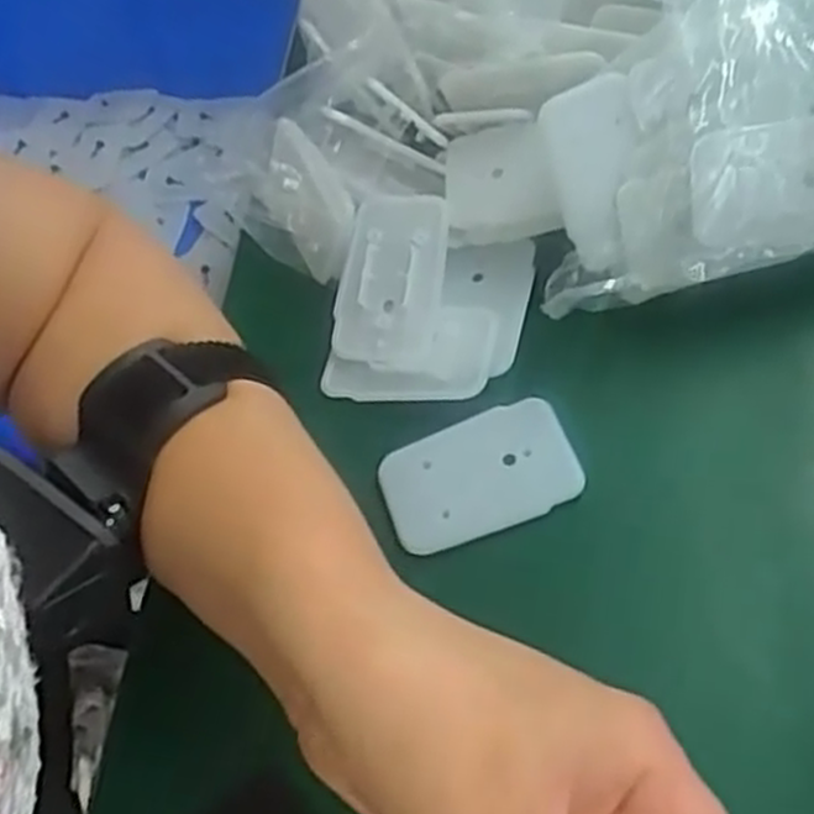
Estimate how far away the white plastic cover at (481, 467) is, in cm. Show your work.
Edges: (388, 512), (571, 445)
True size ≈ 7.1 cm
Size in the image = √((571 − 388)² + (512 − 445)²) = 195 px
Focal length ≈ 950 px
Depth = focal length × true size / size in the image = 950 × 7.1 / 195 = 34.6 cm
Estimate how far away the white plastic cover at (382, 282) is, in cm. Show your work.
Edges: (400, 195), (380, 369)
True size ≈ 7.0 cm
Size in the image = √((400 − 380)² + (369 − 195)²) = 175 px
Depth = focal length × true size / size in the image = 950 × 7.0 / 175 = 38.0 cm
